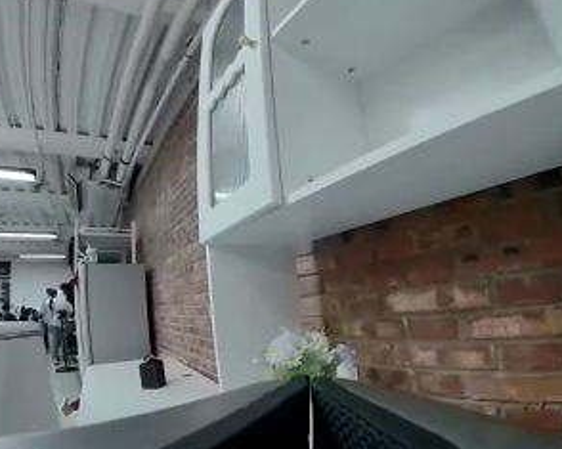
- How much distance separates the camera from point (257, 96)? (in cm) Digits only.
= 46.5
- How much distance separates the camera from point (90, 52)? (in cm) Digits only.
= 189.8
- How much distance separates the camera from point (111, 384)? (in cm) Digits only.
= 131.2
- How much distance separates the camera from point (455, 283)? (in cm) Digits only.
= 49.1
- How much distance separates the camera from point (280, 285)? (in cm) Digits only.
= 72.7
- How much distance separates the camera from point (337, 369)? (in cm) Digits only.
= 45.0
